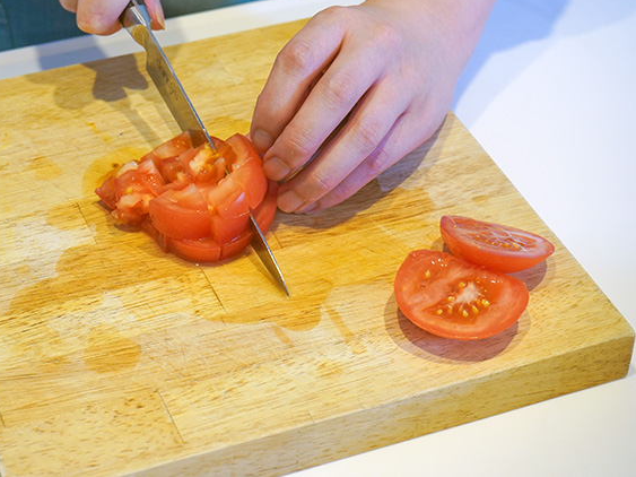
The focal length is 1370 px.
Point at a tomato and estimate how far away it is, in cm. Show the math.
Pixel: (194, 196)
Opposite edges: (95, 191), (276, 200)
Apparent size = √((276 − 95)² + (200 − 191)²) = 181 px
Real size ≈ 7.5 cm
Depth = focal length × real size ÷ apparent size = 1370 × 7.5 ÷ 181 = 56.8 cm
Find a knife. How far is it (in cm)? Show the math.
Pixel: (184, 109)
Opposite edges: (128, 5), (286, 294)
Apparent size = √((286 − 128)² + (294 − 5)²) = 329 px
Real size ≈ 14.4 cm
Depth = focal length × real size ÷ apparent size = 1370 × 14.4 ÷ 329 = 60.0 cm
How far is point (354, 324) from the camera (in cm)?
53.9
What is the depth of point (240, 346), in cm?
53.0
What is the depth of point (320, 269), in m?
0.561
